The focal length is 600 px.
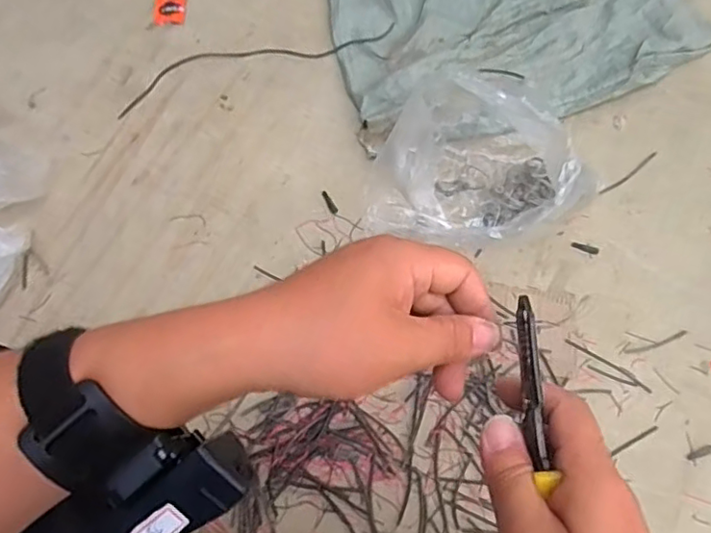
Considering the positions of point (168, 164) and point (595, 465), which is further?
point (168, 164)

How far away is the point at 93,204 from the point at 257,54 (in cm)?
35.1

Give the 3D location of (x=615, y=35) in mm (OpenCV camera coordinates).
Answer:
(443, -394, 984)

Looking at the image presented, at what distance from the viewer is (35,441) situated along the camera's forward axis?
0.781 ft

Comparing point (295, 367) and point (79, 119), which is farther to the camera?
point (79, 119)

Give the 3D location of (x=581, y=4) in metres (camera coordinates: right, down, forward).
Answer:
(0.392, -0.454, 1.002)

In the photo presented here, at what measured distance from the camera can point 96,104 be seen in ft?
3.104

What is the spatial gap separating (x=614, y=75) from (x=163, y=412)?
0.938m

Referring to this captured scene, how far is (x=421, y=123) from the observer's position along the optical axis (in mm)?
796

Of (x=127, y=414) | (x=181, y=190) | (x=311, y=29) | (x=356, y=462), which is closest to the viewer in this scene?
(x=127, y=414)

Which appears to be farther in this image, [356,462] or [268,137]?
[268,137]

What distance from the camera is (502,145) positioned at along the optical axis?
894mm

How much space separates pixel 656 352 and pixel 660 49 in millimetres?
504

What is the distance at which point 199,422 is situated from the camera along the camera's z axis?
2.509 ft

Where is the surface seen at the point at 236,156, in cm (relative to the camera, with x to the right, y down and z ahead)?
(-17.8, -16.6, 91.0)

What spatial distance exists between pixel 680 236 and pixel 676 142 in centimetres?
16.0

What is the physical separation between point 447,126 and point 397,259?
66.0 cm

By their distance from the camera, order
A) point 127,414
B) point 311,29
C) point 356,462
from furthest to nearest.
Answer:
point 311,29, point 356,462, point 127,414

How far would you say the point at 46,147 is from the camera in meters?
0.899

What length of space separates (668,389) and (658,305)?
117 mm

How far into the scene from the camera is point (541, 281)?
2.735 ft

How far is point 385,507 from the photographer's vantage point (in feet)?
2.386

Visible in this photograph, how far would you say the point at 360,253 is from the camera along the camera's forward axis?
26.7 centimetres
